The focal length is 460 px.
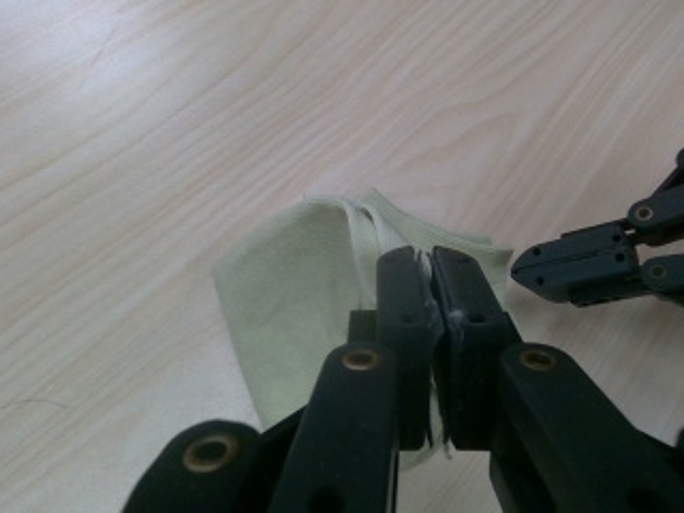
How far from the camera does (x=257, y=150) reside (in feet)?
0.70

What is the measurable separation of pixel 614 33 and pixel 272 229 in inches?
9.27

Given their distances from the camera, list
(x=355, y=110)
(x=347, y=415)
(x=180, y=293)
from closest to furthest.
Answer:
(x=347, y=415) → (x=180, y=293) → (x=355, y=110)

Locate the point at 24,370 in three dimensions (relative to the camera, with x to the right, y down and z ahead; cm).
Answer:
(-11.2, 4.1, 17.2)

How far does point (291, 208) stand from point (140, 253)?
0.207ft

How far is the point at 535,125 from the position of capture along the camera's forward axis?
0.23 meters

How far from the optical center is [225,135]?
0.707 ft

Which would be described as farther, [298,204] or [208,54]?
[208,54]

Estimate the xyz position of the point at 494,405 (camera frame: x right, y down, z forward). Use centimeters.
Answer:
(2.6, 2.5, 7.6)

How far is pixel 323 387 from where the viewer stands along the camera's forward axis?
66 millimetres

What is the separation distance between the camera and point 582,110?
23.3 cm

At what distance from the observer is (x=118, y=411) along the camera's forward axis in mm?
168

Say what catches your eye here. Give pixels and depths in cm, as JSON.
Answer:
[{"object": "sock", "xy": [289, 289], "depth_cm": 18.0}]

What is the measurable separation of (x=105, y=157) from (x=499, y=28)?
0.21 m

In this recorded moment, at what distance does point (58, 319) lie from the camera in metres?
0.18

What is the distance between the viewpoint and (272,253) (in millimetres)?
183

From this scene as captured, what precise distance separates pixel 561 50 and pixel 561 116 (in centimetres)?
4.9

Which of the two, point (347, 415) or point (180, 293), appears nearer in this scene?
point (347, 415)
